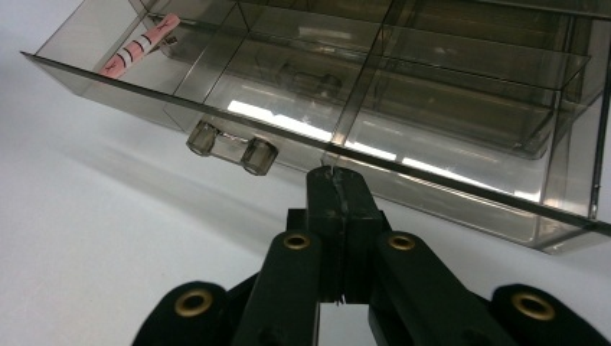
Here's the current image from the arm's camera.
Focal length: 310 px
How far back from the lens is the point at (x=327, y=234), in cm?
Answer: 7.6 centimeters.
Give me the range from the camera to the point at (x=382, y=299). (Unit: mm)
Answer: 71 millimeters.
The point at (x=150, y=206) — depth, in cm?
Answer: 16.7 centimeters.
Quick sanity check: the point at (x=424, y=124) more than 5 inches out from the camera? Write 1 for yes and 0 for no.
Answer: 1
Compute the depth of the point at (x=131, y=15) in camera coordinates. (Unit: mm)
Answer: 180 millimeters.
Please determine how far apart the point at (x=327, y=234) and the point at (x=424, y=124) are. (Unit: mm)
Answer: 113 millimeters.
